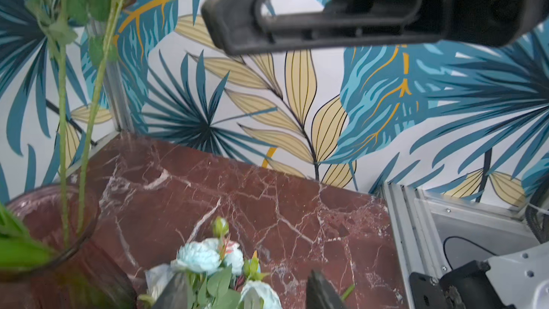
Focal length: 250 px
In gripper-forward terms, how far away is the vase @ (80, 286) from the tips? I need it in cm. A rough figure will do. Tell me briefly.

Around 11 centimeters to go.

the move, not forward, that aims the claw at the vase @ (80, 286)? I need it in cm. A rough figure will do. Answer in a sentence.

Shift 18 centimeters left and 17 centimeters down.

